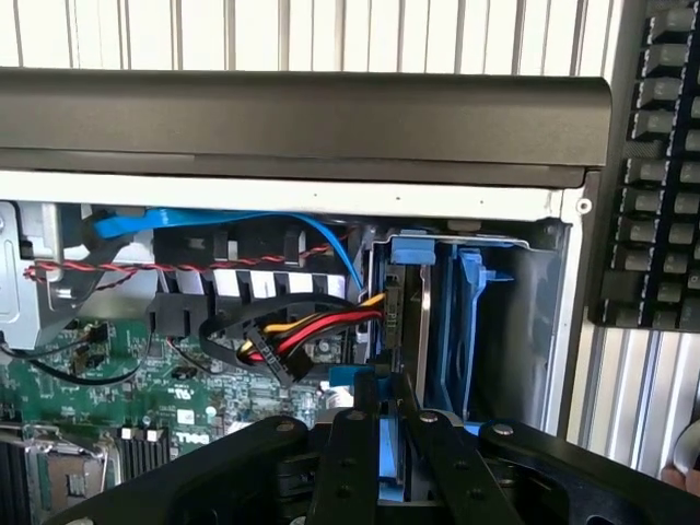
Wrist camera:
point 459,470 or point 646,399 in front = Point 459,470.
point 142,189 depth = 154 millimetres.
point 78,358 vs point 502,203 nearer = Point 502,203.
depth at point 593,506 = 83 millimetres.
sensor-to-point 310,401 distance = 328 millimetres.
